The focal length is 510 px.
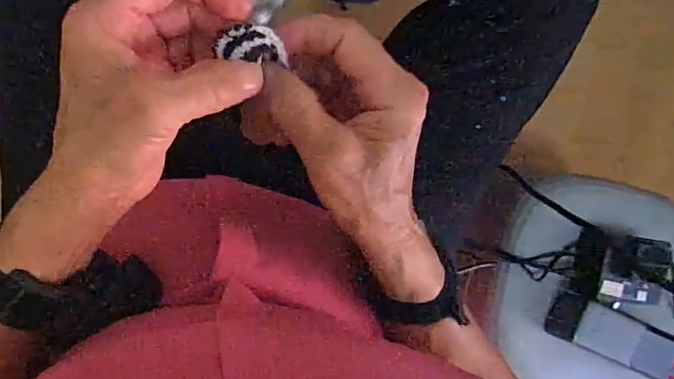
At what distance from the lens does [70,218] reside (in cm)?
22.2

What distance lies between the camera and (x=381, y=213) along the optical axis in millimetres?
266

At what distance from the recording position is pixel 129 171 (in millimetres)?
223

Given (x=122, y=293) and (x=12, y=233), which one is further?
(x=122, y=293)

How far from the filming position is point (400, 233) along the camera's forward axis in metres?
0.279

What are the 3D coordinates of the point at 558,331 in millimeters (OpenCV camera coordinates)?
(246, 161, 599)

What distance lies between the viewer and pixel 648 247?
57.7 centimetres

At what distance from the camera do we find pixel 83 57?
0.211 metres

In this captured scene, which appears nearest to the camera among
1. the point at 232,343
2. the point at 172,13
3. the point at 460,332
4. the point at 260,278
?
the point at 172,13

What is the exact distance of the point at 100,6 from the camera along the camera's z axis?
21.2 cm

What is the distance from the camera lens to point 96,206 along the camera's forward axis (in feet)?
0.738

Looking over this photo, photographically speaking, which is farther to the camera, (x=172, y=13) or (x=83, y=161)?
(x=172, y=13)

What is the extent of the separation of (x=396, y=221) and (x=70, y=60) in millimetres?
173

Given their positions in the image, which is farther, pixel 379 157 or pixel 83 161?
pixel 379 157

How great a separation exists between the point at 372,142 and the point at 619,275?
449 millimetres

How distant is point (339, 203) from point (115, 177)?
0.106 meters

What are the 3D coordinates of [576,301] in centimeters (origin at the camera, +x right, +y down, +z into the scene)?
(26.2, 12.6, 59.6)

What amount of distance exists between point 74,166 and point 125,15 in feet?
0.223

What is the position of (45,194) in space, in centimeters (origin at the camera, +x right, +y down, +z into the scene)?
(-13.2, 0.2, 21.8)

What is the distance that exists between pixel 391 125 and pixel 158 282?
164 millimetres

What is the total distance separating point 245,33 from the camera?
0.241 m

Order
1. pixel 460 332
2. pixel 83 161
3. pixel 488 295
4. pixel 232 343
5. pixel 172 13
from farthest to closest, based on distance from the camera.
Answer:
pixel 488 295 > pixel 460 332 > pixel 232 343 > pixel 172 13 > pixel 83 161

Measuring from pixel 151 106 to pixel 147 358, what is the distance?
0.129 m
